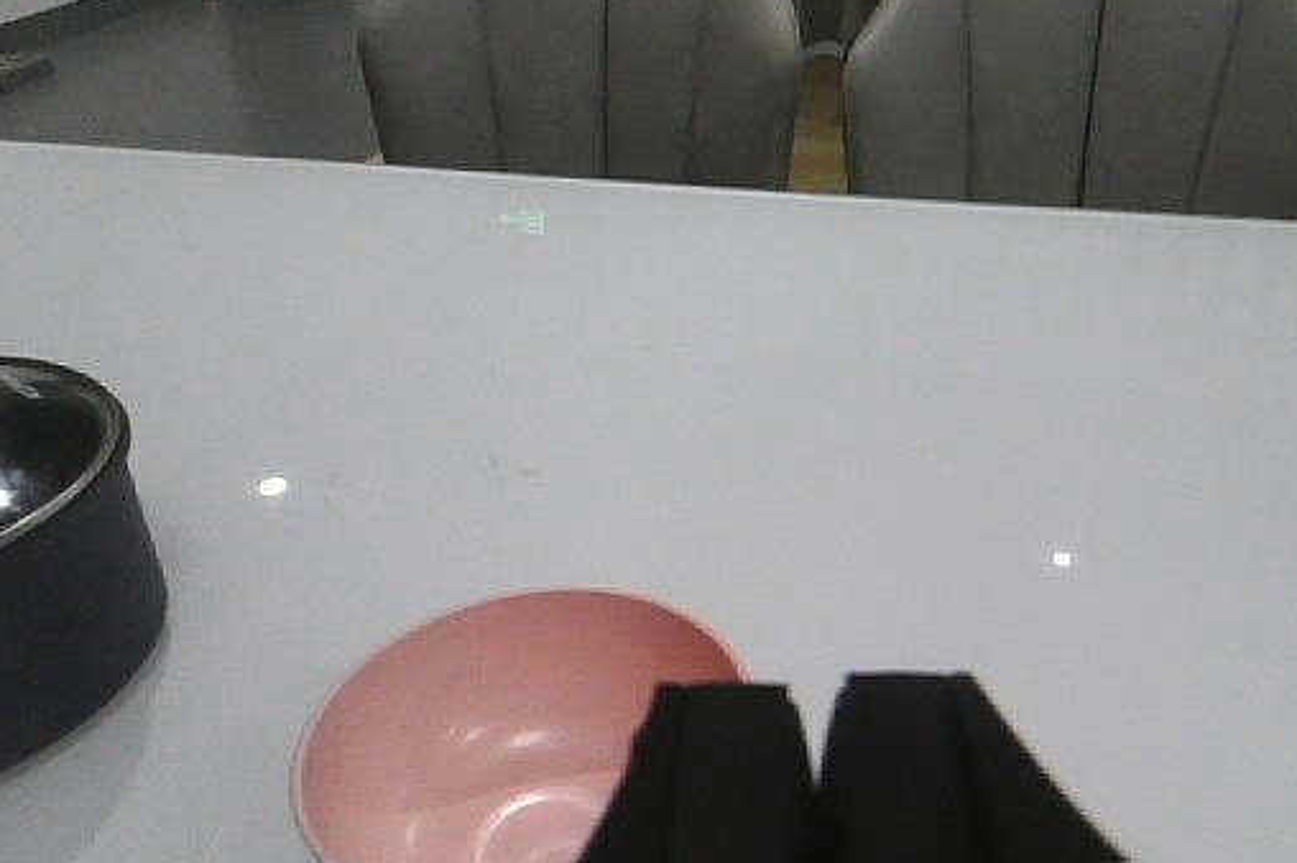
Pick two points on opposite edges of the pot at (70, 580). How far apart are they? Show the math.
Real size ~ 14.0 cm
Opposite edges: (72, 371), (72, 728)
Size in pixels = 728 - 371 = 357 px
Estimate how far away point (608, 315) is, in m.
0.741
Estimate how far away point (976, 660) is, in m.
0.484
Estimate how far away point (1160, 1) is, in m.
1.182
